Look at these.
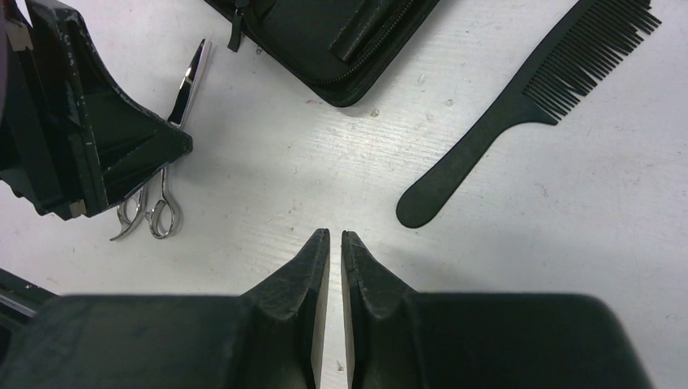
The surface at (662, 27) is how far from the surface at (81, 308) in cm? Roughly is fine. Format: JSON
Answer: {"estimate_cm": 24}
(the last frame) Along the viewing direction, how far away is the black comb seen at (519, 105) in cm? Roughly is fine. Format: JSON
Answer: {"estimate_cm": 19}
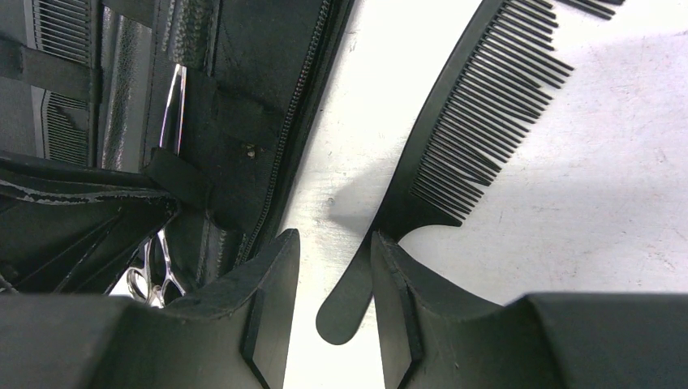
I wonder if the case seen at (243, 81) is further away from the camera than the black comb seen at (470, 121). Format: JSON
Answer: {"estimate": true}
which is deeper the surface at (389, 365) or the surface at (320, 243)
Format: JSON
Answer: {"estimate": "surface at (320, 243)"}
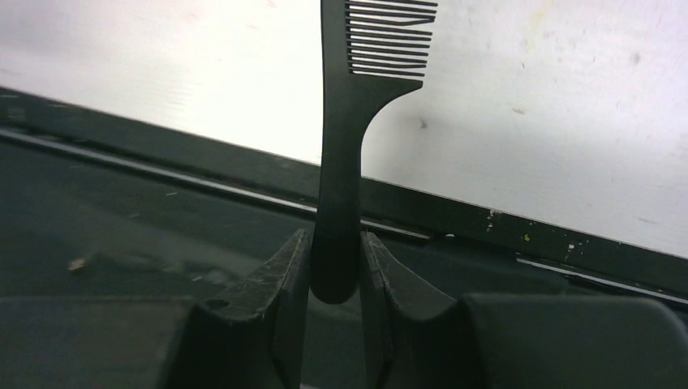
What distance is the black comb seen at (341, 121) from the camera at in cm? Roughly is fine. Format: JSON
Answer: {"estimate_cm": 12}
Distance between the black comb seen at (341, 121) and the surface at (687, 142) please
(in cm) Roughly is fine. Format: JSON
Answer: {"estimate_cm": 19}
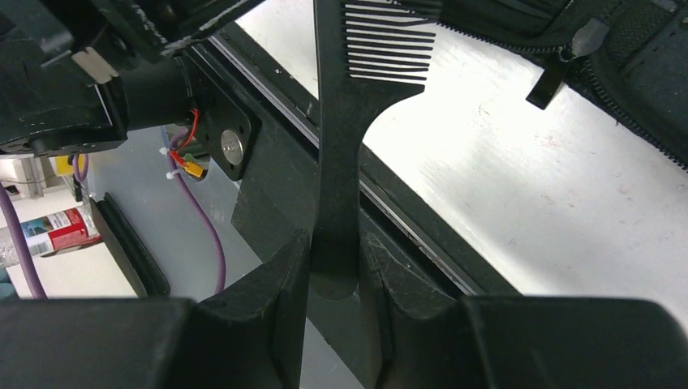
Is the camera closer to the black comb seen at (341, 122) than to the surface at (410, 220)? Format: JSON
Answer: {"estimate": true}
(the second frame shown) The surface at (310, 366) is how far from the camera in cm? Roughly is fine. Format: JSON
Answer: {"estimate_cm": 20}
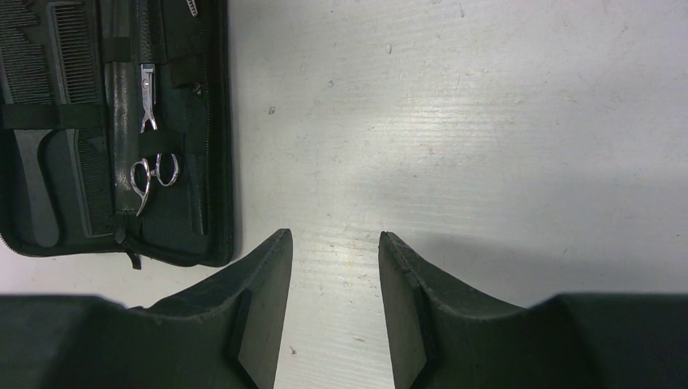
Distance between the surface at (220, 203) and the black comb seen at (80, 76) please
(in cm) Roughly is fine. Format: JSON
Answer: {"estimate_cm": 16}
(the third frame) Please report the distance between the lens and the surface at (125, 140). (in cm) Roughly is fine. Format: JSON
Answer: {"estimate_cm": 22}
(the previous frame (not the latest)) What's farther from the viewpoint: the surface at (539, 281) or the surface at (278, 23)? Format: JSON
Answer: {"estimate": "surface at (278, 23)"}
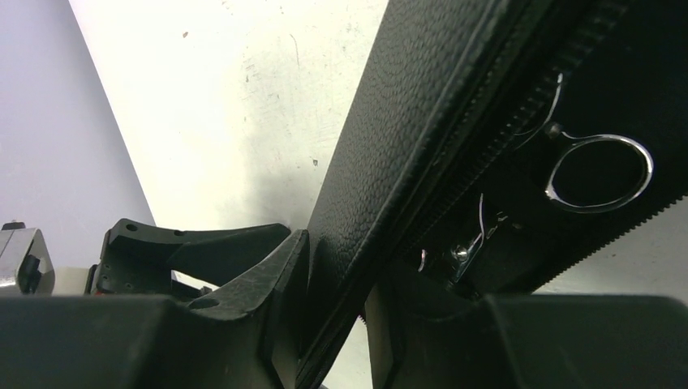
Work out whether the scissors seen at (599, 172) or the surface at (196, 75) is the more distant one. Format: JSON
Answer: {"estimate": "surface at (196, 75)"}
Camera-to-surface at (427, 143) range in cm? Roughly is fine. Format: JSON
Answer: {"estimate_cm": 7}
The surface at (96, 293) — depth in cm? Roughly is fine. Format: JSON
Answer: {"estimate_cm": 21}
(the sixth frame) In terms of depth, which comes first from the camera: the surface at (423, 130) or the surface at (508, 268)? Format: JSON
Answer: {"estimate": "surface at (423, 130)"}
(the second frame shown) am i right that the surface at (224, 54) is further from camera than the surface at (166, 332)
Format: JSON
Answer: {"estimate": true}
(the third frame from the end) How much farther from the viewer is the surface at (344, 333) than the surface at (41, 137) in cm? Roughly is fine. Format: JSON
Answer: {"estimate_cm": 6}
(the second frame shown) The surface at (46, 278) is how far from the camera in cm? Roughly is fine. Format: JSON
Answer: {"estimate_cm": 13}
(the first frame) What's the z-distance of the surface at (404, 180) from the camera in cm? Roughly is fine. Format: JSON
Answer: {"estimate_cm": 21}
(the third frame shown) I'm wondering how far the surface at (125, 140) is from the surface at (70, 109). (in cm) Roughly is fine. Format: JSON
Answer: {"estimate_cm": 4}
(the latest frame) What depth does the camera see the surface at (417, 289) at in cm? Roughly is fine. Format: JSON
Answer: {"estimate_cm": 8}
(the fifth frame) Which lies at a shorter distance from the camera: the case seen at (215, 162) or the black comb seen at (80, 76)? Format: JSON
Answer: {"estimate": "case"}
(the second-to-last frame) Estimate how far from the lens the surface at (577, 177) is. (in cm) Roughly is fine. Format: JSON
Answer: {"estimate_cm": 16}
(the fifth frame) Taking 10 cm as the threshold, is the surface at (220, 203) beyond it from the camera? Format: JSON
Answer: {"estimate": true}
